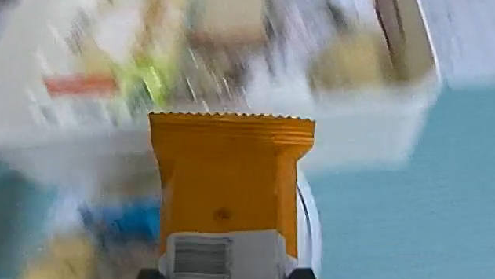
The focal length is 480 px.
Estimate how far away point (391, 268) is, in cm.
28.0
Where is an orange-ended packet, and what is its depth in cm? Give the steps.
Pixel: (229, 167)
Endpoints: (161, 181), (296, 186)
Span in pixels = √((296 - 161)² + (186 - 181)²) = 135 px
Physical span ≈ 3.9 cm
Distance from the camera = focal length · physical span / span in pixels = 480 · 3.9 / 135 = 13.9 cm
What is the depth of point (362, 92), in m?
0.300
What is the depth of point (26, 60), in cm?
38.2
